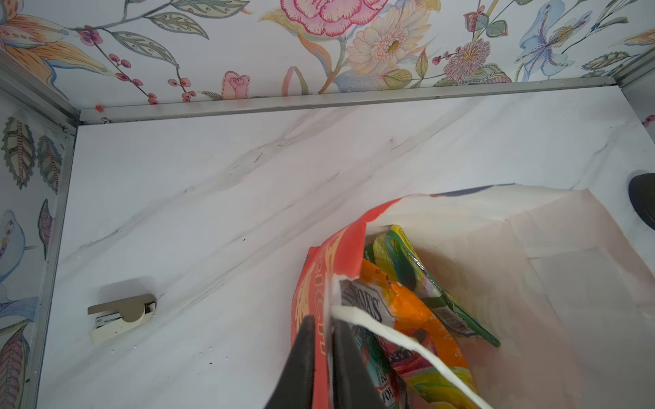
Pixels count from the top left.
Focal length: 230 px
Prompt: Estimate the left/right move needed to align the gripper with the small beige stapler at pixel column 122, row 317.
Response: Left: 24 centimetres.

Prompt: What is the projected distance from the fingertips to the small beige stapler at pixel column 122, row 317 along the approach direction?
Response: Approximately 12 centimetres.

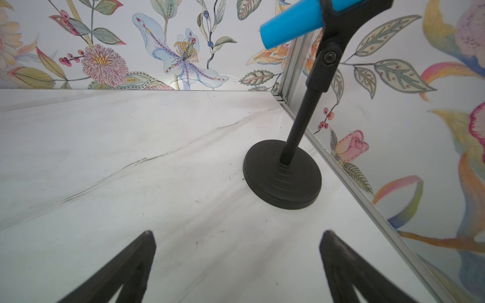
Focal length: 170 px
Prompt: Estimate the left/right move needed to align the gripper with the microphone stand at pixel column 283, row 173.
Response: Right: 6 centimetres.

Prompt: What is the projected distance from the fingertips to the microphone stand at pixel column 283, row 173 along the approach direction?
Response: Approximately 13 centimetres.

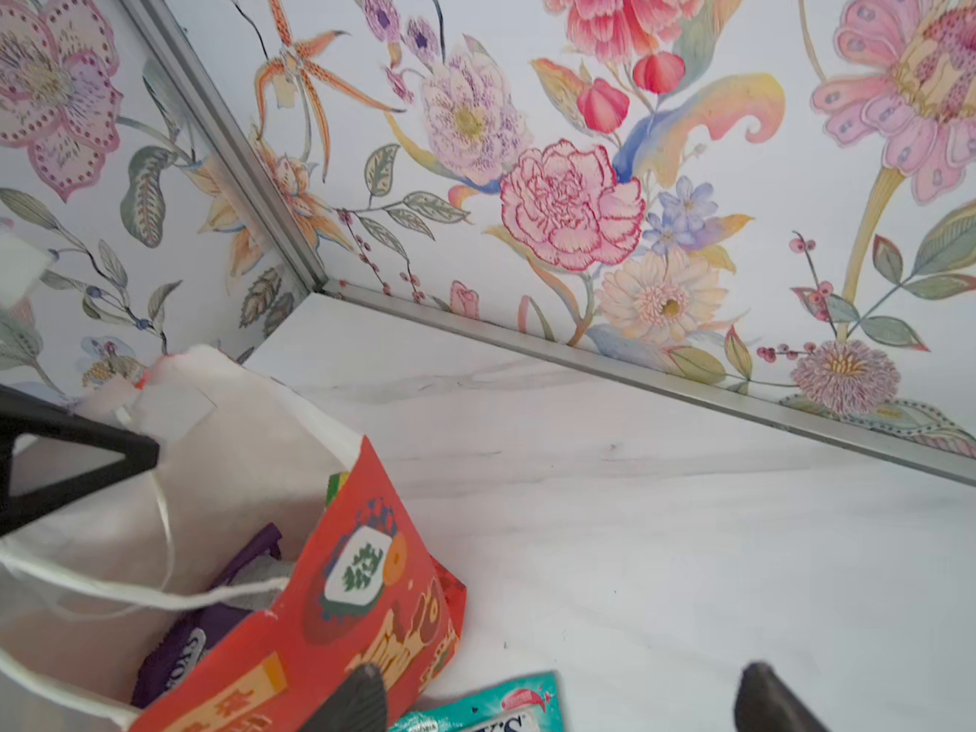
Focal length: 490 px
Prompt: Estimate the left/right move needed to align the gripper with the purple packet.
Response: Left: 25 centimetres.

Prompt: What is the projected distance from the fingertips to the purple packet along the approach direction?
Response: Approximately 22 centimetres.

